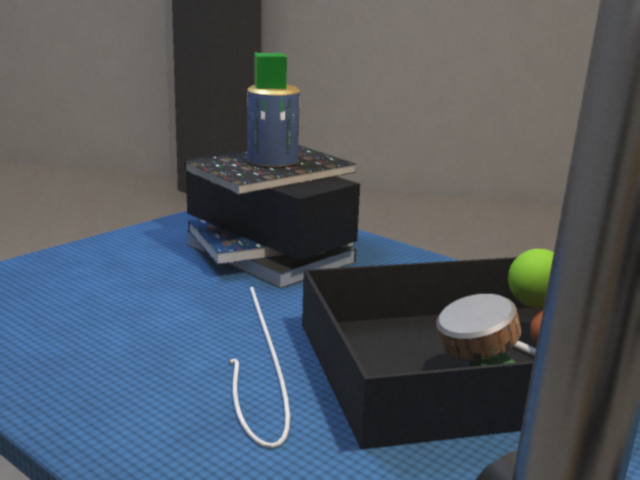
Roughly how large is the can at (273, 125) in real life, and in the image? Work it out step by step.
Physical span ≈ 10.9 cm
Opposite edges: (272, 167), (274, 89)
Apparent span = √((274 − 272)² + (167 − 89)²) = 78 px
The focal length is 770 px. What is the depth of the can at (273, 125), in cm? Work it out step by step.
Distance from the camera = focal length × physical span ÷ apparent span = 770 × 10.9 ÷ 78 = 107.6 cm
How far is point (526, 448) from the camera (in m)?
0.402
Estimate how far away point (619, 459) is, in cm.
38.3
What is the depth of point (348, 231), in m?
1.106
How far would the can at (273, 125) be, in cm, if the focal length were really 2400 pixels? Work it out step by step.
Distance from the camera = focal length × physical span ÷ apparent span = 2400 × 10.9 ÷ 78 = 335.4 cm
